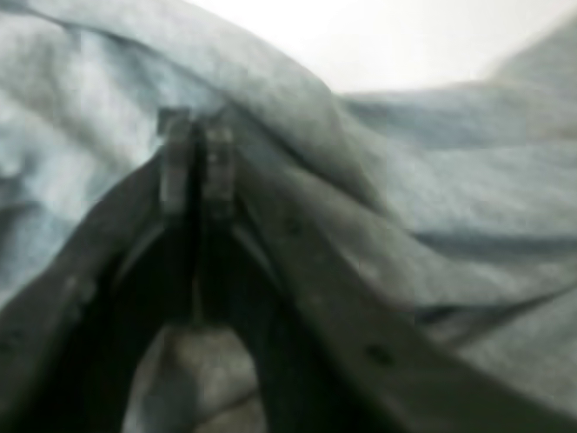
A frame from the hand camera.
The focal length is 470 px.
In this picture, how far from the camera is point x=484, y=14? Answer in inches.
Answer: 7 inches
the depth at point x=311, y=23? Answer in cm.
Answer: 16 centimetres
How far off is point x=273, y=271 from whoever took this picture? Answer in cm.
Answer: 8 centimetres
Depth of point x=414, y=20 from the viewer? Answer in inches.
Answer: 7 inches
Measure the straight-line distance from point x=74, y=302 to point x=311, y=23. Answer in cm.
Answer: 13 centimetres
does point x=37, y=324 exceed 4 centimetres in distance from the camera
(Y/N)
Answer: Y
